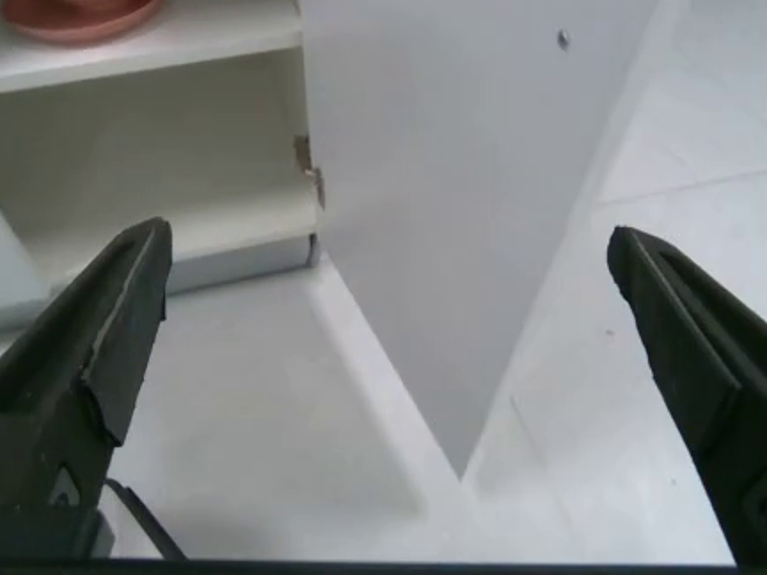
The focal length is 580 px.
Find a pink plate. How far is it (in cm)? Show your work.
Position in the image: (47, 18)
Edge pixels: (0, 13), (160, 4)
Apparent span = sqrt((160 - 0)**2 + (13 - 4)**2) = 160 px
True span ~ 16.3 cm
Depth = focal length * true span / apparent span = 580 * 16.3 / 160 = 59.1 cm
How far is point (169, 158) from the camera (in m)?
0.89
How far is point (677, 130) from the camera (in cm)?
114.6
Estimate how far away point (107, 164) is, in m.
0.89
